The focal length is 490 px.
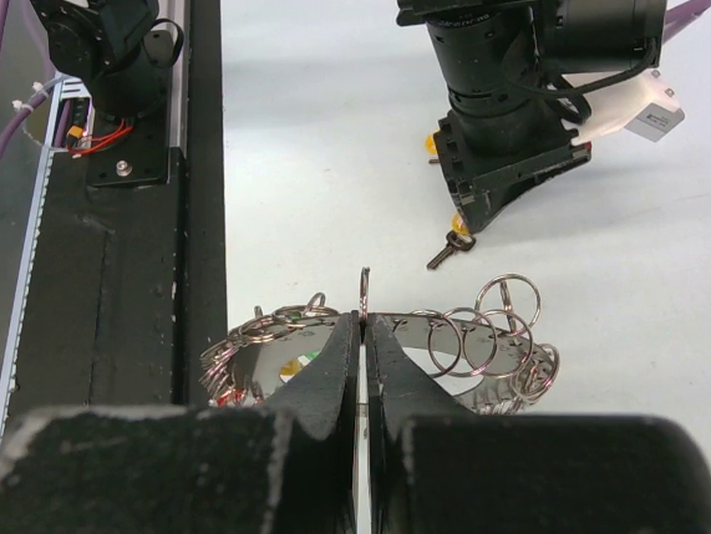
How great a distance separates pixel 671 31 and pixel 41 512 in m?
0.36

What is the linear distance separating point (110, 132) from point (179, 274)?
167 mm

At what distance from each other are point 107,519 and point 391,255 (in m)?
0.40

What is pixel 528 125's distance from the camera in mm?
312

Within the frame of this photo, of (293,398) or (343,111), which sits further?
(343,111)

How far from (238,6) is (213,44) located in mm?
66

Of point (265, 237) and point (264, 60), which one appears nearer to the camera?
point (265, 237)

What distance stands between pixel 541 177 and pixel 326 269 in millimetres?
188

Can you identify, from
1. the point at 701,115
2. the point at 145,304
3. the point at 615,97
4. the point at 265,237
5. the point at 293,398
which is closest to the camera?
the point at 293,398

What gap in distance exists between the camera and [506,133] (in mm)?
314

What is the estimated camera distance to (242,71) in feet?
1.74

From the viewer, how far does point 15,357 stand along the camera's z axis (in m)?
0.39

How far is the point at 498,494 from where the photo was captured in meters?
0.03

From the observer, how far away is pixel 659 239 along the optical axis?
1.421 feet

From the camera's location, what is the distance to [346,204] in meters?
0.45

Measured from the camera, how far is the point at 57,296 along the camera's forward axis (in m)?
0.41

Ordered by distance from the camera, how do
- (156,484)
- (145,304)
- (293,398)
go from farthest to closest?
1. (145,304)
2. (293,398)
3. (156,484)

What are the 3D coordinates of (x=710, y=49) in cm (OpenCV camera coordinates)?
(40.7, -25.0, 54.2)

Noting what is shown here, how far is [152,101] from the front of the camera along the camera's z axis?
47.3cm

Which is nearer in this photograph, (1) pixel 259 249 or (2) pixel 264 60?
(1) pixel 259 249

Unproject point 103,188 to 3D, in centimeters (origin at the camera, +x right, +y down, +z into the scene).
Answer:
(-23.2, -7.2, 45.2)

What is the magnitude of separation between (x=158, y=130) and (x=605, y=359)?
452mm

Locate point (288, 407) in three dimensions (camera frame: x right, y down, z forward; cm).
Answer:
(-1.1, 2.3, 7.9)
